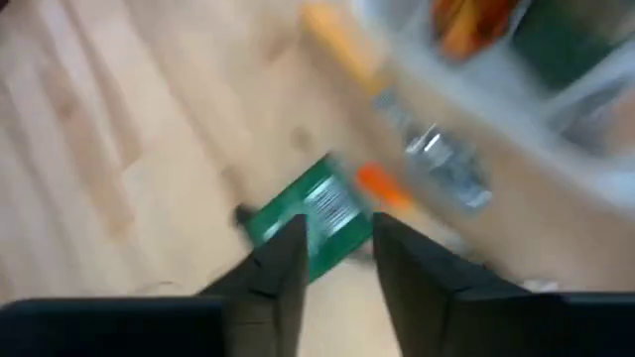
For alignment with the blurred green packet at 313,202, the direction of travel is left.
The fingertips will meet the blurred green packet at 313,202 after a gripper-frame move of 1.3 cm left, 3.2 cm down and 9.1 cm forward.
